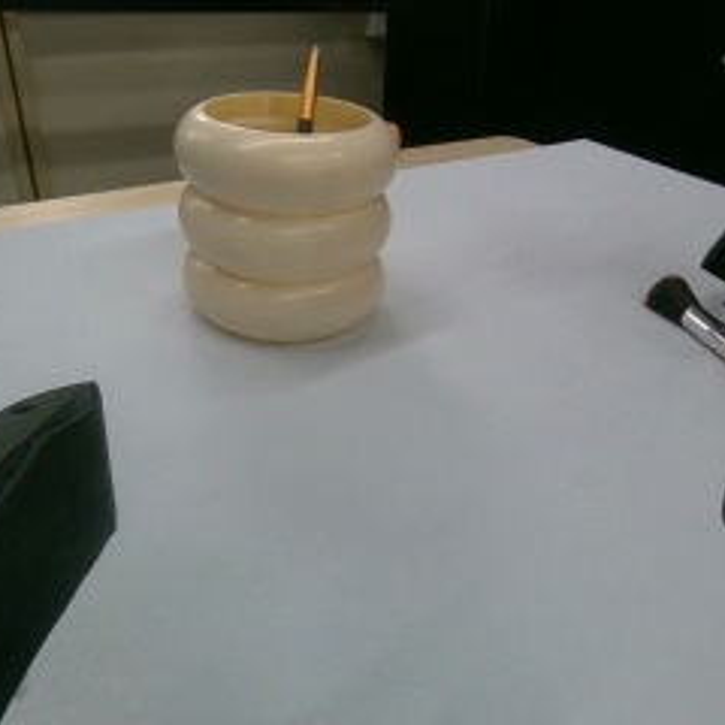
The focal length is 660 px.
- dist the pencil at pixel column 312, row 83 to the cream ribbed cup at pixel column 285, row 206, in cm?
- That's roughly 9.3 centimetres.
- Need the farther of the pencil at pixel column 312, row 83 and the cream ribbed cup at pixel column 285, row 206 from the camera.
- That's the pencil.
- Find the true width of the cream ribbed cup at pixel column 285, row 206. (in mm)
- Roughly 96 millimetres.
